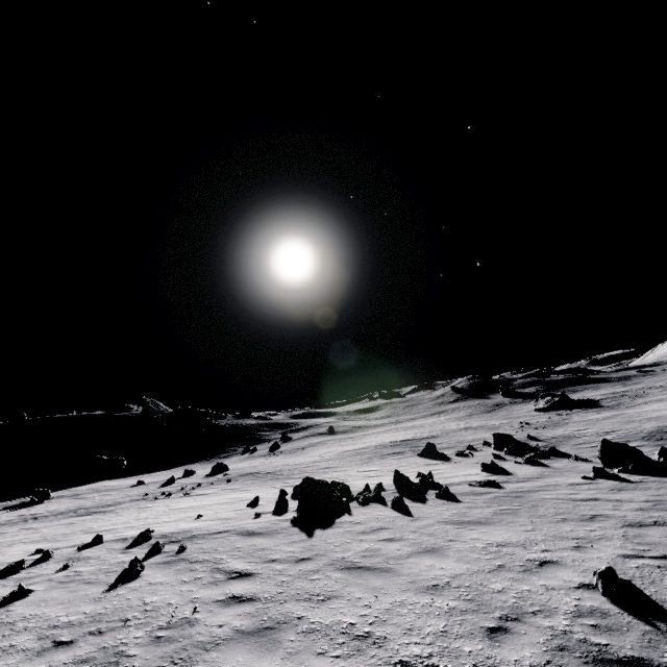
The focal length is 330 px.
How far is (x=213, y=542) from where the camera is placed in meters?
8.96

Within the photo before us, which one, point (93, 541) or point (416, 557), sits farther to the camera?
point (93, 541)

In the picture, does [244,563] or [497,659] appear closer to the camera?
[497,659]

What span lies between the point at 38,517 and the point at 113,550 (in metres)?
20.7

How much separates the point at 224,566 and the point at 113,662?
3113 millimetres

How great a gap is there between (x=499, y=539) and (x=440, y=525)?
173 cm

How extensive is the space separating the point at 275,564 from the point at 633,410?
44.5m

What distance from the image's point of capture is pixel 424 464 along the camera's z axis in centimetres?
2381

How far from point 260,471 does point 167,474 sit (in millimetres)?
25955

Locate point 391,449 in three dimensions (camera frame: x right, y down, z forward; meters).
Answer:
(6.16, 12.38, 35.53)

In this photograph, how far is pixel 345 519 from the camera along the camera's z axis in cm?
1045

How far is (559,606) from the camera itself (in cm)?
490

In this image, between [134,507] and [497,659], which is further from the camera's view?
[134,507]

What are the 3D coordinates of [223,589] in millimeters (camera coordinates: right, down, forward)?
(-1970, 4585, 5977)

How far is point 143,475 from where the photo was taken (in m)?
52.7

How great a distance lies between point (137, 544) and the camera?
948 cm

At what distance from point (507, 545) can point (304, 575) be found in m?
4.52

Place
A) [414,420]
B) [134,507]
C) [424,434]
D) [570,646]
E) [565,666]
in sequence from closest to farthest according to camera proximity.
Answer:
[565,666], [570,646], [134,507], [424,434], [414,420]

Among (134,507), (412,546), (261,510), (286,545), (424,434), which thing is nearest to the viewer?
(412,546)

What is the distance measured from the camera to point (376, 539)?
27.4ft

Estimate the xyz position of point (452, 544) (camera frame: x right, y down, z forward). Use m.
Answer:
(2.74, 4.85, 7.67)

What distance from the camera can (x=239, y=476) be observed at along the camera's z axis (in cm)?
3091

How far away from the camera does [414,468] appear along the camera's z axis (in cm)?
2259
